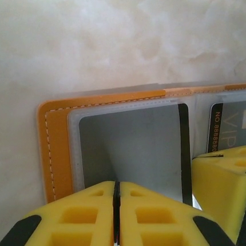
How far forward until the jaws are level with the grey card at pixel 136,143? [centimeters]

1.4 centimeters.

